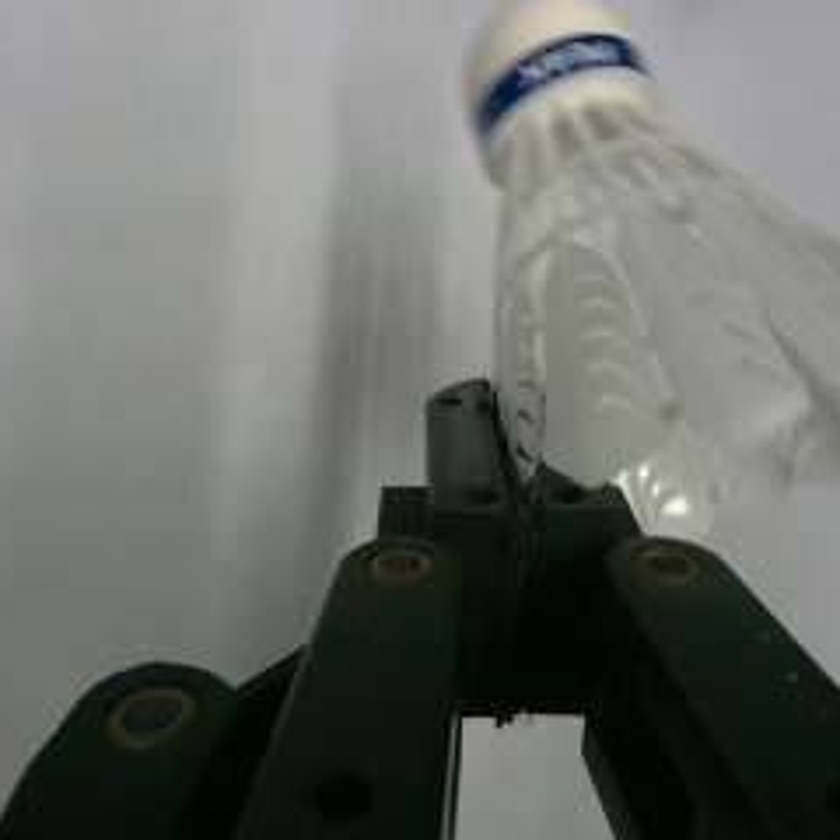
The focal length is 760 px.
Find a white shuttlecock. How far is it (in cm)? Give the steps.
Position in the image: (726, 358)
Endpoints: (524, 479), (767, 198)
Size in the image = √((767 − 524)² + (479 − 198)²) = 371 px
Actual size ≈ 4.2 cm
Depth = focal length × actual size ÷ size in the image = 760 × 4.2 ÷ 371 = 8.6 cm
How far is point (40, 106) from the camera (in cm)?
17.6
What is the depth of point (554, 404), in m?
0.090
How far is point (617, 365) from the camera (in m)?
0.088
